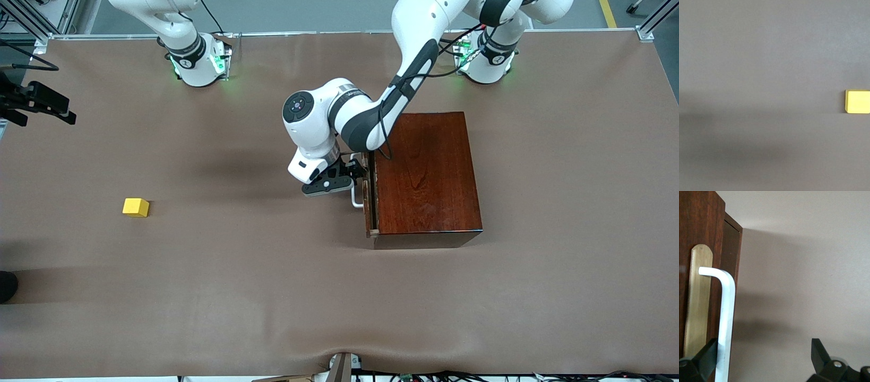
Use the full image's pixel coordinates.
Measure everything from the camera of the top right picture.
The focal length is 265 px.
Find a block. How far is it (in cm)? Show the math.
Location: (857, 101)
Edges: (857, 113), (858, 89)
Span in pixels = √((858 − 857)² + (113 − 89)²) = 24 px
Actual span ≈ 5.2 cm
Depth = focal length × actual span ÷ span in pixels = 265 × 5.2 ÷ 24 = 57.4 cm
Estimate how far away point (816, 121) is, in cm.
63.6
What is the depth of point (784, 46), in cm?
60.3
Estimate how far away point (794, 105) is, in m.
0.630
